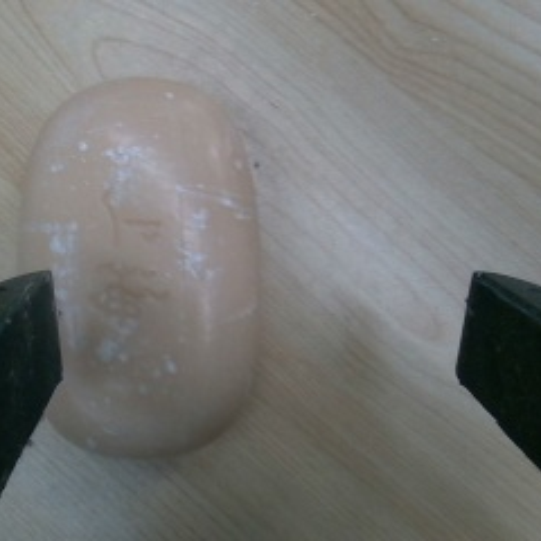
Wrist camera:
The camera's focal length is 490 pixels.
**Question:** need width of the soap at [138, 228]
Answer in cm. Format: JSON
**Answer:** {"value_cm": 5.4}

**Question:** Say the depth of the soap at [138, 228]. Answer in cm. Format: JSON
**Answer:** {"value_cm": 10.7}

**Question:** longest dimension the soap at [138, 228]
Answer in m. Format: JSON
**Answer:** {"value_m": 0.087}

